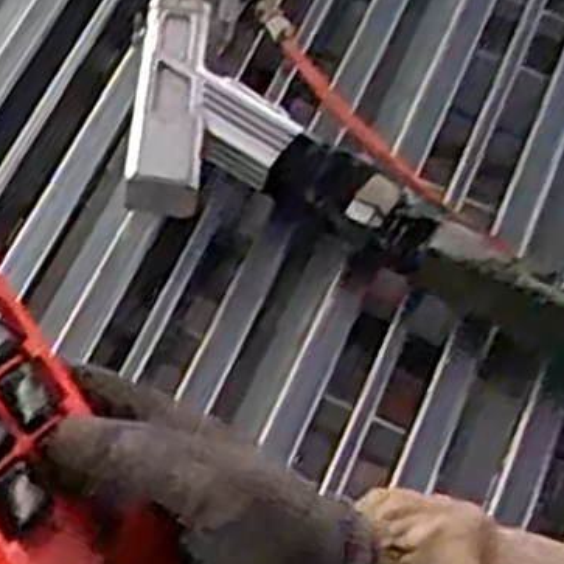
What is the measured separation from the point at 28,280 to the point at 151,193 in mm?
130

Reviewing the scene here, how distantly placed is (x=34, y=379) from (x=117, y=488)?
0.048 m

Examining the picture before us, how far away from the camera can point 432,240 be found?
0.600 m

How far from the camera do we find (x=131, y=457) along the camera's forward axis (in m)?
0.372

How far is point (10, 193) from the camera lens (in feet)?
2.902

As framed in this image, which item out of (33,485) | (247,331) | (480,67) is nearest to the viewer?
(33,485)

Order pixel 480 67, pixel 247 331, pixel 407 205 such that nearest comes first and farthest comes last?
pixel 407 205 → pixel 247 331 → pixel 480 67

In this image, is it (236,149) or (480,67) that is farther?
(480,67)

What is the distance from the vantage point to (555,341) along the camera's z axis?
0.605 metres

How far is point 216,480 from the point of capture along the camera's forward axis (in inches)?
14.76

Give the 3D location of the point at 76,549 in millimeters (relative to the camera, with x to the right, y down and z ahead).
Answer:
(-67, 87, 367)

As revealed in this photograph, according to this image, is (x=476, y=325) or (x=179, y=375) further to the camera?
(x=179, y=375)

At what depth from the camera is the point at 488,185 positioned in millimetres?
793

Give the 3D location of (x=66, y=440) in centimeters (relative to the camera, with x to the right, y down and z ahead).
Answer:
(-7.1, 5.2, 36.9)

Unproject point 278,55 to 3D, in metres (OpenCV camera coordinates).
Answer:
(-0.002, -0.140, 0.707)

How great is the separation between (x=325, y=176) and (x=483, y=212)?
14.3 cm

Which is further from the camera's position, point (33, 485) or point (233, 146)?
point (233, 146)

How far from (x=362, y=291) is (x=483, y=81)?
28.2 centimetres

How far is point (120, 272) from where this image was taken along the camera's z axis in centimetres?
68.0

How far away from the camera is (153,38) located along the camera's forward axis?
0.652 m

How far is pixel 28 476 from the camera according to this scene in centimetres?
36.5

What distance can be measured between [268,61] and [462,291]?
205mm

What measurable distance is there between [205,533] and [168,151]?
28.2 cm
